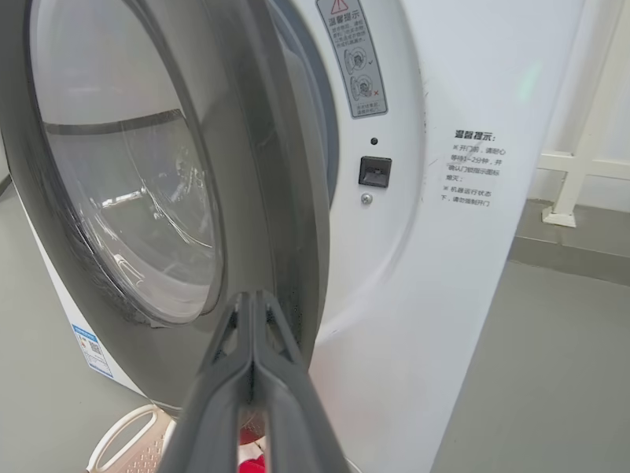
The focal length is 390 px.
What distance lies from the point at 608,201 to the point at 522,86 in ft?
3.489

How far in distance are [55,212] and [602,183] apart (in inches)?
48.46

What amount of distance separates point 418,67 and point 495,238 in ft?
0.407

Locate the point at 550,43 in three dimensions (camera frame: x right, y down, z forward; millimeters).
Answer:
(122, -102, 227)

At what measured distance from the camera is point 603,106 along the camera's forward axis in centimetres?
88.4

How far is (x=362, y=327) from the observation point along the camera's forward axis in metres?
0.366

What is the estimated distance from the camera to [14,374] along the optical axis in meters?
0.634

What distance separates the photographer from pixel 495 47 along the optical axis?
0.236 m

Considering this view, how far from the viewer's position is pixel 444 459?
58.4cm

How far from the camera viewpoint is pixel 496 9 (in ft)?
0.746

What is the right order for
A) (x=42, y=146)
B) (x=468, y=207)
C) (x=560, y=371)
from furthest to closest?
(x=560, y=371), (x=42, y=146), (x=468, y=207)

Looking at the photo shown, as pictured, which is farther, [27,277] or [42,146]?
[27,277]

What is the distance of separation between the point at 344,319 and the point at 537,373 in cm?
54.2

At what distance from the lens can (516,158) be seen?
0.847 feet

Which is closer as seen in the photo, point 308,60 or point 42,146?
point 308,60

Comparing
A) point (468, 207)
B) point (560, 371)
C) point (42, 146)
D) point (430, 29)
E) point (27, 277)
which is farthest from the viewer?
point (27, 277)

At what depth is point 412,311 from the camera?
0.337 meters

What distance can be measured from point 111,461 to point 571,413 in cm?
69.4

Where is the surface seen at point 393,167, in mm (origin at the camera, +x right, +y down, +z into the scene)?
(56, -52, 306)

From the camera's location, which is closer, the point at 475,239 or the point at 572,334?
the point at 475,239

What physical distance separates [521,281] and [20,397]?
1067 mm

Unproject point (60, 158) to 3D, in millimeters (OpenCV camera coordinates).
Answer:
(-291, -91, 391)

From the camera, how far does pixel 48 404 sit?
59.0 centimetres
